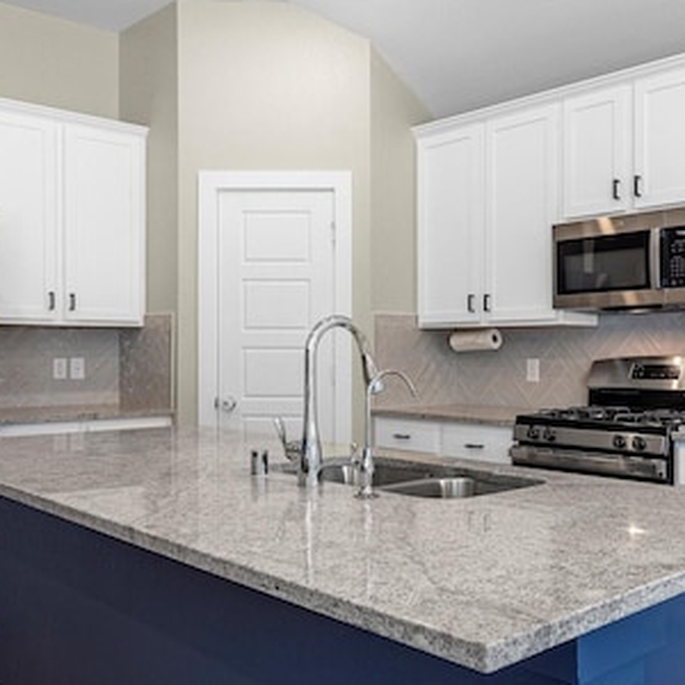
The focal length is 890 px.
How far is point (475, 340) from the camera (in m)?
4.656
